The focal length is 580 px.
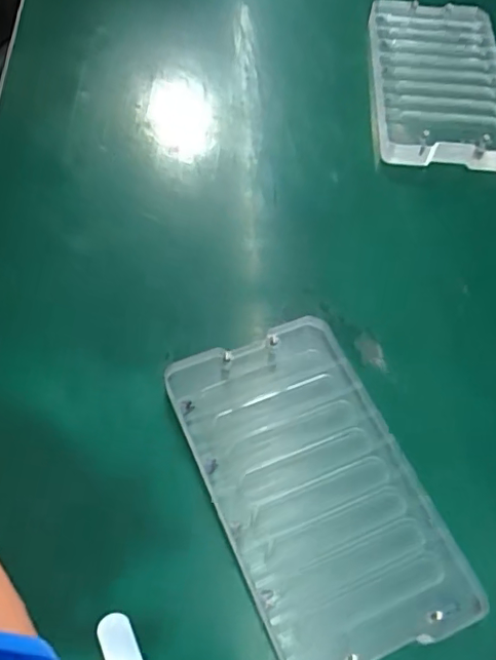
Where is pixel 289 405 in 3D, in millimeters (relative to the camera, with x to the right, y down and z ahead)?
(15, 28, 215)

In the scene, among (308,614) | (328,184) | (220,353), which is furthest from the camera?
(328,184)

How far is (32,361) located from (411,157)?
20.5cm

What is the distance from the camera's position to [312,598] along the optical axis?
178mm

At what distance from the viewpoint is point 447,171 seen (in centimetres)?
30.2

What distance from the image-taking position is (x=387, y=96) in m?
0.319

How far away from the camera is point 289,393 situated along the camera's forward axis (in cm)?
21.8

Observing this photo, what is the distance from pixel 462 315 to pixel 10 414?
19.2 centimetres

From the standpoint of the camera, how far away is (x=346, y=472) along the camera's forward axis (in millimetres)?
202

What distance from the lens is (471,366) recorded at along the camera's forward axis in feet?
0.806

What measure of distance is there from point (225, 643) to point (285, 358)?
10.3 cm

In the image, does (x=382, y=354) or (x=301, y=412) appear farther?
(x=382, y=354)

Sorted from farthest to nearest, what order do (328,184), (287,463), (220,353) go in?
(328,184), (220,353), (287,463)

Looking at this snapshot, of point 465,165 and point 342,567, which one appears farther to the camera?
point 465,165

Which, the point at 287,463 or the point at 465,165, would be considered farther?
the point at 465,165

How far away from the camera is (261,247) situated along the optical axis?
0.875ft

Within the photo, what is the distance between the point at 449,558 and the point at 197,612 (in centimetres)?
8.5

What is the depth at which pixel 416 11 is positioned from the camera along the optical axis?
35.3 centimetres

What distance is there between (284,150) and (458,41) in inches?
5.06

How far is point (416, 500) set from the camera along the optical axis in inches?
7.82

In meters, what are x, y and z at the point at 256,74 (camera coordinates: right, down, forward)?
(0.005, -0.141, 0.335)

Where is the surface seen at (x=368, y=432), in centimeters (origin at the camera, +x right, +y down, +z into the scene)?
(4.4, 3.8, 21.2)
